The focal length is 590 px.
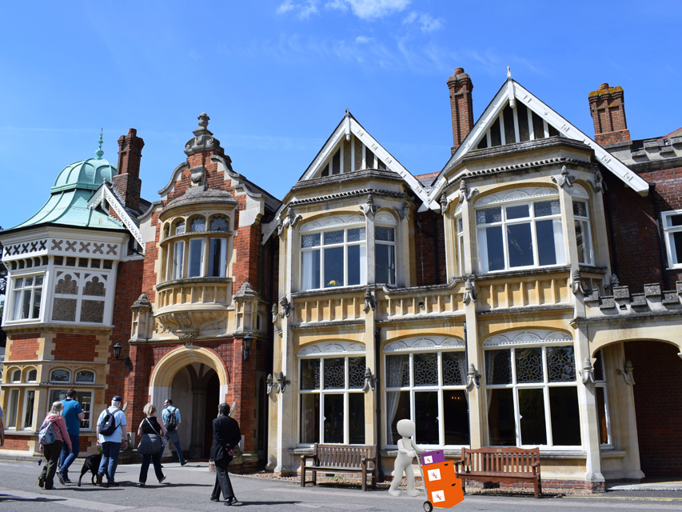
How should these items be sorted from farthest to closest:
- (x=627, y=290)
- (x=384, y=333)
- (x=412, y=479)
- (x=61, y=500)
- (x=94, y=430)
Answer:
(x=94, y=430), (x=384, y=333), (x=627, y=290), (x=61, y=500), (x=412, y=479)

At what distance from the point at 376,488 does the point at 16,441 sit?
44.5 ft

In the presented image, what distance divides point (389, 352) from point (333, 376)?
178 centimetres

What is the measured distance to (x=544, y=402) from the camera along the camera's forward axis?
43.9 ft

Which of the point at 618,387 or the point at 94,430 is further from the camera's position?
the point at 94,430

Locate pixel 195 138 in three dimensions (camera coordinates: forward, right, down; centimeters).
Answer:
(2005, -492, -399)

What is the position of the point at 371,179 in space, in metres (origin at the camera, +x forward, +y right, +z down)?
(16.65, 0.85, -2.14)

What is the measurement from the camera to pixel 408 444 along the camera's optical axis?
293 inches

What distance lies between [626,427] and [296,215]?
1001cm

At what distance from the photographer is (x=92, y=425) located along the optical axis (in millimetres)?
20067

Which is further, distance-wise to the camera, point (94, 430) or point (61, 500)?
point (94, 430)

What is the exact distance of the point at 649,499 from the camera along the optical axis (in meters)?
10.7

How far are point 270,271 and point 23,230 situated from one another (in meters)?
9.68

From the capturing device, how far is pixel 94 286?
2113 centimetres

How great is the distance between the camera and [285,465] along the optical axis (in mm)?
15699

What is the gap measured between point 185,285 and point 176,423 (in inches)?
176

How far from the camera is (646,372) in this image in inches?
561

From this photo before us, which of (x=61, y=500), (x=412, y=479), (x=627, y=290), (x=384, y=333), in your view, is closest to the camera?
(x=412, y=479)

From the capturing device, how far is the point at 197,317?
1781cm

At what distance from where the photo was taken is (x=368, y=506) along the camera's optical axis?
9.61 metres

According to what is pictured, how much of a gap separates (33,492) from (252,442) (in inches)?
272

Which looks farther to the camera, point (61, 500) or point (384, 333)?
point (384, 333)

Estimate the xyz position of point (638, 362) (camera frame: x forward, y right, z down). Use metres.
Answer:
(14.34, 7.15, 2.57)
